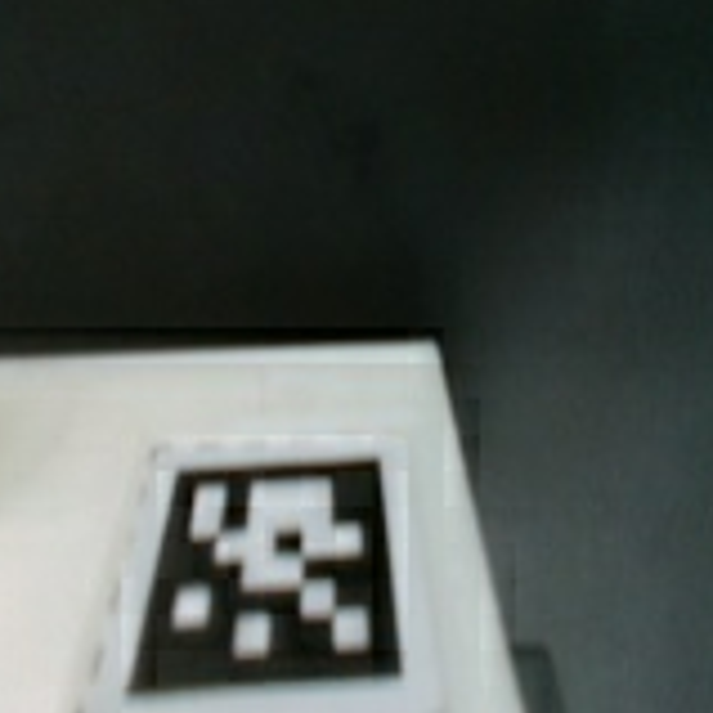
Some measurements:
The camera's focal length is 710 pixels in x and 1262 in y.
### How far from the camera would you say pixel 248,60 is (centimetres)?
Roughly 8.9 centimetres.

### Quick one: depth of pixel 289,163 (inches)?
Looks like 3.6 inches.

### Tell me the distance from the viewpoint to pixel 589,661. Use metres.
0.108 metres or so.

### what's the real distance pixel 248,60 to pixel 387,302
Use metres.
Roughly 0.026 metres in a straight line.

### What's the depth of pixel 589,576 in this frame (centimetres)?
The depth is 10.6 centimetres.

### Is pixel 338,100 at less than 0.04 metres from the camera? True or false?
false

